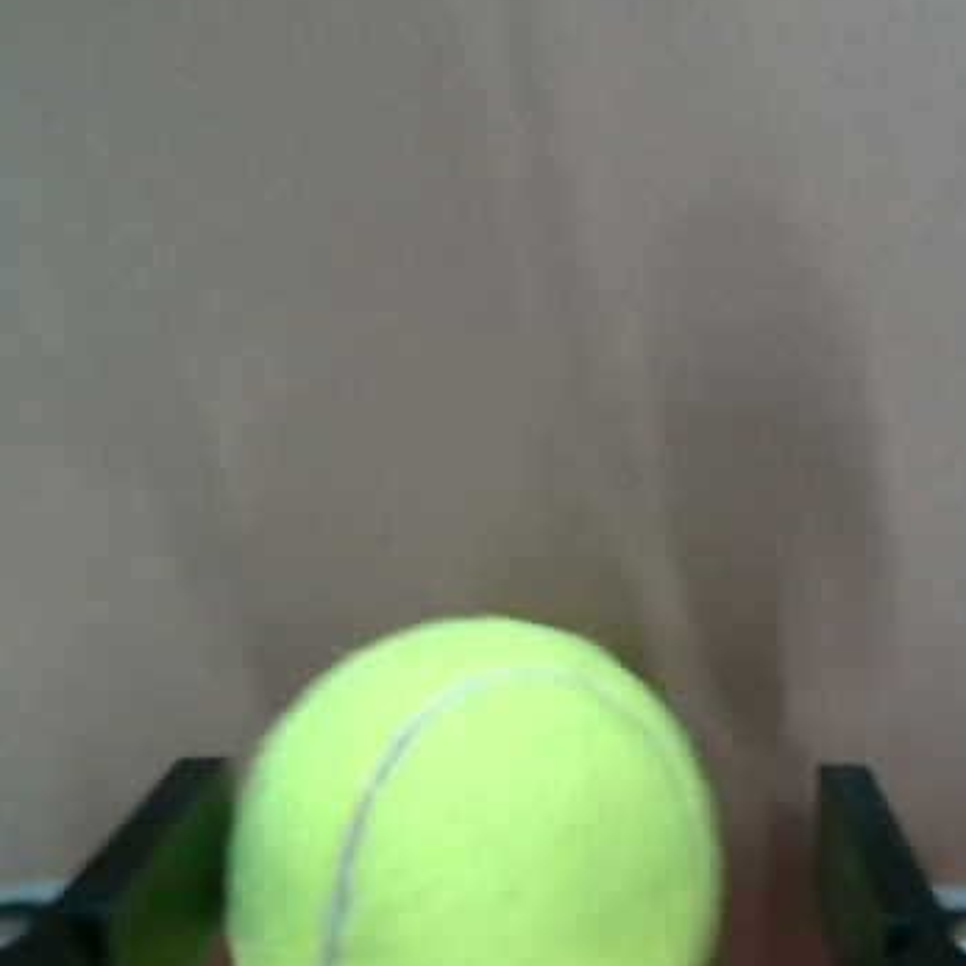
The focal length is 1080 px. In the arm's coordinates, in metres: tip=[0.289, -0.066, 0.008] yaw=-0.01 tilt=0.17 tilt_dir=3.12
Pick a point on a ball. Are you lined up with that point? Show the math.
Ball: pixel (471, 839)
Where the gripper would land: (534, 797)
Offset right in the picture ≈ 0.002 m
Offset up in the picture ≈ 0.013 m (as if seen from straight overhead; perspective puts the point's pixel below the landing spot)
Picture right, in the arm's axes = (cos(yaw), sin(yaw)) = (cos(-0.01), sin(-0.01)) = (1.000, -0.010)
Picture up, in the arm's axes = (-sin(yaw), cos(yaw)) = (0.010, 1.000)
Move = offset right * picture right + offset up * picture up = 0.002 * (1.000, -0.010) + 0.013 * (0.010, 1.000) = (0.002, 0.013) m
New position = tip + move = (0.289, -0.066) + (0.002, 0.013) = (0.291, -0.053) m
Length of the move = sqrt(0.002^2 + 0.013^2) = 0.013 m
Lined up (within 0.02 m)? 0.013 < 0.02, so yes
